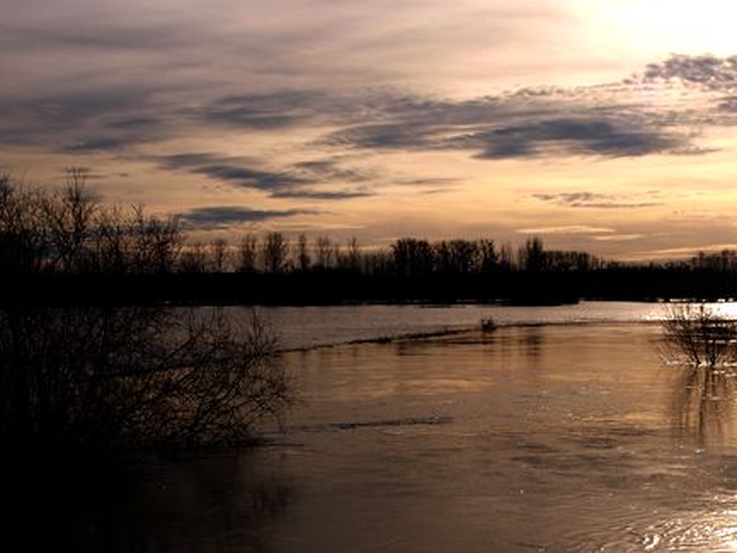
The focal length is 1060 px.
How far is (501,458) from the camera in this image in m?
17.1

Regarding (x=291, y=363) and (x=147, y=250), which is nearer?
(x=147, y=250)

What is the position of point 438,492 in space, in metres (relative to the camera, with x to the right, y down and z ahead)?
(0.96, 2.99, 14.55)

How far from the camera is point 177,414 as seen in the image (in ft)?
62.8

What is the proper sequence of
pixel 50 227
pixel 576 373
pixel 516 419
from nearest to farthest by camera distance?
pixel 50 227 → pixel 516 419 → pixel 576 373

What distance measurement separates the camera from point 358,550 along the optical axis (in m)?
11.6

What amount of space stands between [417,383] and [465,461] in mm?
11897

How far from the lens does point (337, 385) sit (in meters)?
28.5

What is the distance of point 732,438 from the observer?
19137 millimetres

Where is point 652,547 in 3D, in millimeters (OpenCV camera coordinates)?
(3102, 2956, 11401)

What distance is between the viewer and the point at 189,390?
18.4 m

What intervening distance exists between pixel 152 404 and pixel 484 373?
1594 cm

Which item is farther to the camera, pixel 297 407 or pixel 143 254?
pixel 297 407

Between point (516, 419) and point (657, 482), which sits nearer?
point (657, 482)

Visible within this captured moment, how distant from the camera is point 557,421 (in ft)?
69.8

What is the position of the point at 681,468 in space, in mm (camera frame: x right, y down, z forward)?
(4800, 2951, 15997)

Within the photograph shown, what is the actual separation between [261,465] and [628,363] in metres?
21.8

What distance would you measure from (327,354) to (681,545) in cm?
2910

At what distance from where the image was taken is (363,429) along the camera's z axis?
20398 mm

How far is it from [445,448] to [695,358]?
20.7 m

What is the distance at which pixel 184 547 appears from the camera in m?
11.8

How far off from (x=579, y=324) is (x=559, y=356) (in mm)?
30908

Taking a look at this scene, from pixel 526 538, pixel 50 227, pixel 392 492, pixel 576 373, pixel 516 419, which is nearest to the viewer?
pixel 526 538
